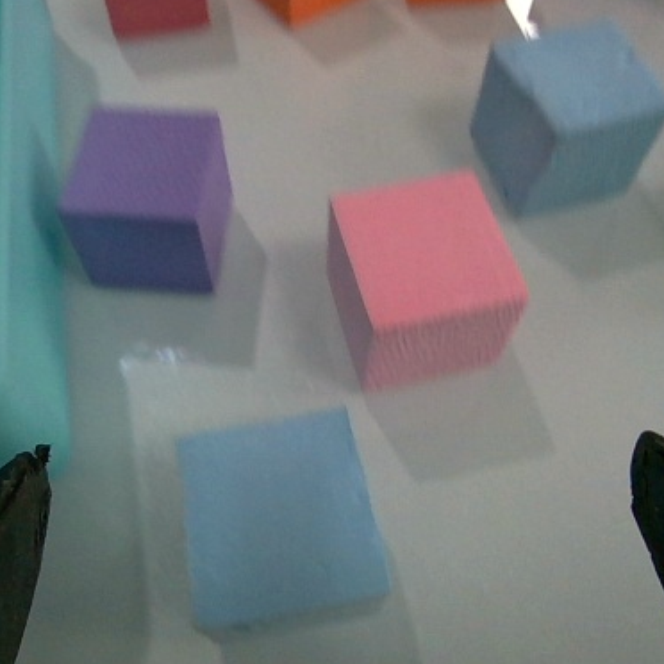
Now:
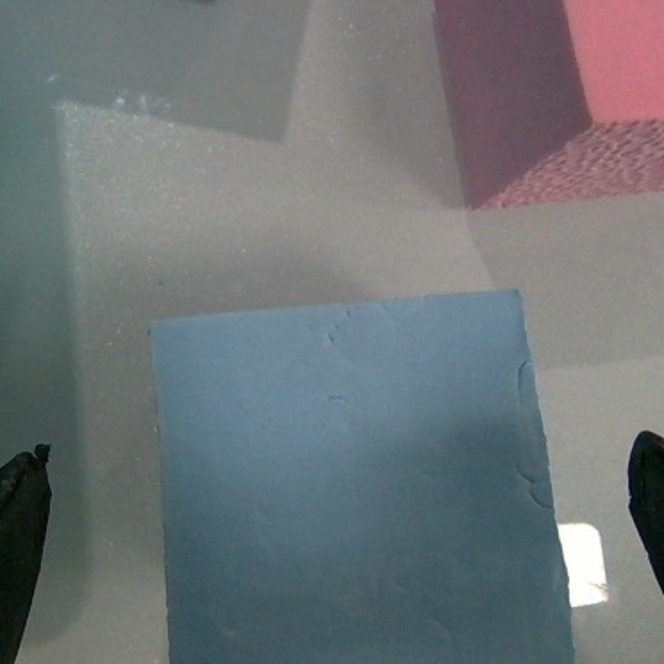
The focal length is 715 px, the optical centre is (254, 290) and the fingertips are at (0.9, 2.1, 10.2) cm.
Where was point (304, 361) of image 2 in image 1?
[247, 449]
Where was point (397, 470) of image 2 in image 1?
[293, 494]
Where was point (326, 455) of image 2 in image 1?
[259, 490]
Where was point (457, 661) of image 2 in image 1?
[329, 581]
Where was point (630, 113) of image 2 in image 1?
[391, 322]
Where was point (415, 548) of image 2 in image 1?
[303, 530]
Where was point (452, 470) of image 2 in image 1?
[320, 492]
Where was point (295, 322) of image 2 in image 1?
[242, 432]
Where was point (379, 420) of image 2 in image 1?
[283, 472]
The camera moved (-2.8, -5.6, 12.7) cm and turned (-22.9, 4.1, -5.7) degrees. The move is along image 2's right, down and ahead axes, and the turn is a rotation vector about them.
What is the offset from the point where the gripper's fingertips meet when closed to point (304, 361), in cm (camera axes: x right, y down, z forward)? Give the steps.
In image 1: (247, 449)
Lens distortion: small
Without the rotation = (247, 449) rotated by (22.9, -4.1, 5.7) degrees = (194, 156)
Shift in y = 156 − 361 = -205 px
Pixels from centre = 156 − 290 = -134 px
Depth = (focal length × move down − pixels from centre × move ahead) ÷ shift = (715 × (-5.6) − (-134) × 12.7) ÷ (-205) = (-4004 − (-1701.8)) ÷ (-205) = -2302.2 ÷ (-205) = 11.2 cm
Right of the camera = (x − centre x) × depth ÷ focal length = (304 − 254) × 11.2 ÷ 715 = 0.8 cm
Down from the camera = (y − centre y) × depth ÷ focal length = (361 − 290) × 11.2 ÷ 715 = 1.1 cm
From the fingertips = (right, down, depth) − fingertips = (0.8, 1.1, 11.2) − (0.9, 2.1, 10.2) = (-0.1, -1.0, 1.0) cm
Would closing now pinch that exact spot? maybe
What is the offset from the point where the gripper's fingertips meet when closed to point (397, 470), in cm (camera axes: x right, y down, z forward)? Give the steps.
In image 1: (293, 494)
Lens distortion: small
Without the rotation = (293, 494) rotated by (22.9, -4.1, 5.7) degrees = (235, 203)
Shift in y = 203 − 470 = -267 px
Pixels from centre = 203 − 290 = -87 px
Depth = (focal length × move down − pixels from centre × move ahead) ÷ shift = (715 × (-5.6) − (-87) × 12.7) ÷ (-267) = (-4004 − (-1104.9)) ÷ (-267) = -2899.1 ÷ (-267) = 10.9 cm
Right of the camera = (x − centre x) × depth ÷ focal length = (397 − 254) × 10.9 ÷ 715 = 2.2 cm
Down from the camera = (y − centre y) × depth ÷ focal length = (470 − 290) × 10.9 ÷ 715 = 2.7 cm
From the fingertips = (right, down, depth) − fingertips = (2.2, 2.7, 10.9) − (0.9, 2.1, 10.2) = (1.3, 0.6, 0.7) cm
Would closing now pinch that exact spot? yes
